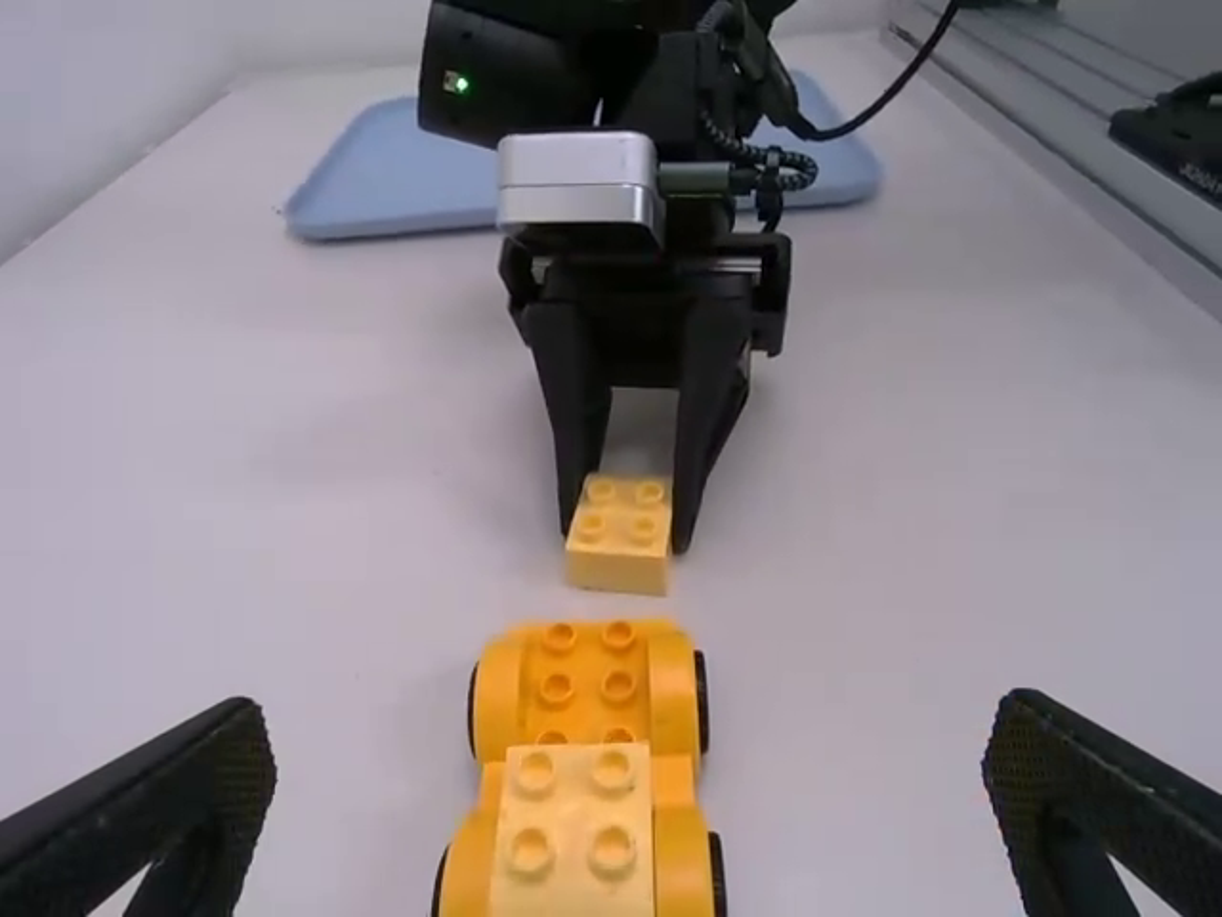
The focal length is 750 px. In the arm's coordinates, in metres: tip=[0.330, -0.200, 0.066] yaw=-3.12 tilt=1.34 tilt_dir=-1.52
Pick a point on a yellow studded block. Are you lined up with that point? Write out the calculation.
Yellow studded block: pixel (617, 553)
Spot straight below the gripper: below the picture
Error right in the picture ≈ -0.014 m
Error up in the picture ≈ 0.112 m
Picture right, in the arm's axes = (cos(yaw), sin(yaw)) = (cos(-3.12), sin(-3.12)) = (-1.000, -0.022)
Picture up, in the arm's axes = (-sin(yaw), cos(yaw)) = (0.022, -1.000)
Move = error right × picture right + error up × picture up = -0.014 × (-1.000, -0.022) + 0.112 × (0.022, -1.000) = (0.016, -0.112) m
Goal = tip + move = (0.330, -0.200) + (0.016, -0.112) = (0.346, -0.312) m
Distance to move = √(0.016² + (-0.112)²) = 0.113 m
Lined up (within 0.02 m)? 0.113 ≥ 0.02, so no
